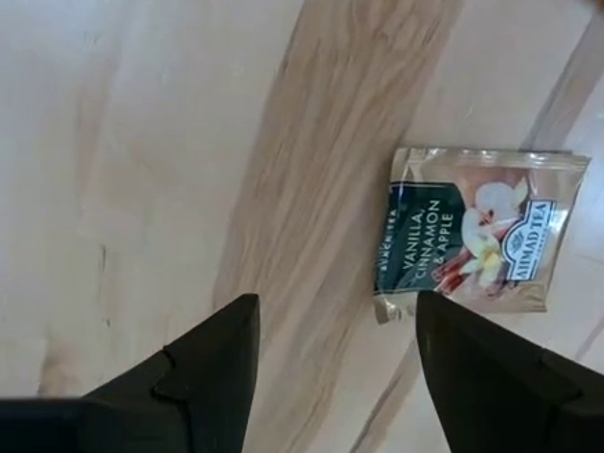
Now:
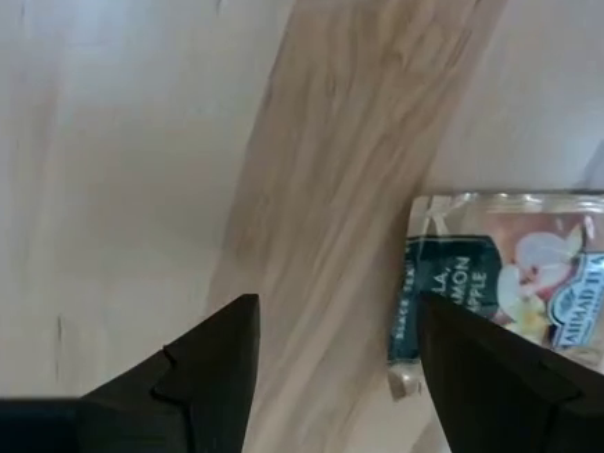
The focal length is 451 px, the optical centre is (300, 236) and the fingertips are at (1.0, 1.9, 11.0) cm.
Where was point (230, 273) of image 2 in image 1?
[249, 209]
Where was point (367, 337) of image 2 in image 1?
[358, 268]
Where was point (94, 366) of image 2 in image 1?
[130, 293]
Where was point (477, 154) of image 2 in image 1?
[446, 115]
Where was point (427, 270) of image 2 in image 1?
[406, 211]
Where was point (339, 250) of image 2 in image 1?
[337, 192]
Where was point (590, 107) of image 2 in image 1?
[531, 82]
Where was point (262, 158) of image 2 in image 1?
[278, 114]
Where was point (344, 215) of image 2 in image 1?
[341, 162]
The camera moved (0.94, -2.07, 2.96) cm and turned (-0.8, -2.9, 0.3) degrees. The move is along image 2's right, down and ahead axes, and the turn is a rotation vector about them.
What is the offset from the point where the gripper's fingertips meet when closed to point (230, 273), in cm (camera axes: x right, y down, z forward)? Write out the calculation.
Match in image 1: (249, 209)
Lens distortion: small
Without the rotation = (249, 209) rotated by (0.8, 2.9, -0.3) degrees = (272, 203)
Parallax in y = 203 - 273 = -70 px
Pixels from centre = 203 - 236 = -33 px
Depth = (focal length * move down - pixels from centre * move ahead) / parallax = (451 * (-2.07) - (-33) * 2.96) / (-70) = (-933.57 - (-97.68)) / (-70) = -835.89 / (-70) = 11.9 cm
Right of the camera = (x - centre x) * depth / focal length = (230 - 300) * 11.9 / 451 = -1.8 cm
Down from the camera = (y - centre y) * depth / focal length = (273 - 236) * 11.9 / 451 = 1.0 cm
From the fingertips = (right, down, depth) - fingertips = (-1.8, 1.0, 11.9) - (1.0, 1.9, 11.0) = (-2.8, -0.9, 0.9) cm
If I closed now, would that point be between the fingertips? maybe
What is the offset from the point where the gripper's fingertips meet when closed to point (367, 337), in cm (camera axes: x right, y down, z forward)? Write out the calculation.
Match in image 1: (358, 268)
Lens distortion: small
Without the rotation = (358, 268) rotated by (0.8, 2.9, -0.3) degrees = (381, 262)
Parallax in y = 262 - 337 = -75 px
Pixels from centre = 262 - 236 = 26 px
Depth = (focal length * move down - pixels from centre * move ahead) / parallax = (451 * (-2.07) - 26 * 2.96) / (-75) = (-933.57 - 76.96) / (-75) = -1010.53 / (-75) = 13.5 cm
Right of the camera = (x - centre x) * depth / focal length = (367 - 300) * 13.5 / 451 = 2.0 cm
Down from the camera = (y - centre y) * depth / focal length = (337 - 236) * 13.5 / 451 = 3.0 cm
From the fingertips = (right, down, depth) - fingertips = (2.0, 3.0, 13.5) - (1.0, 1.9, 11.0) = (1.0, 1.1, 2.5) cm
If I closed now, would that point be between the fingertips? no
